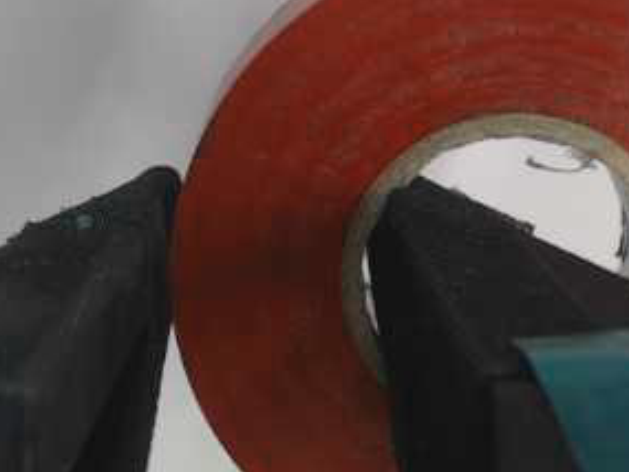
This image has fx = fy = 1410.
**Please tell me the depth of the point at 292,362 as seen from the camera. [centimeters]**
About 15.0 cm from the camera.

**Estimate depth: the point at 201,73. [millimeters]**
Around 214 mm.

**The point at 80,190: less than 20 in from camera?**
yes

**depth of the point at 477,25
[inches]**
The camera is 5.5 in from the point at 477,25.

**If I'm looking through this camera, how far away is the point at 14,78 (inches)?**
The point at 14,78 sits about 8.4 in away.

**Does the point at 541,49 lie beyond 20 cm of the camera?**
no

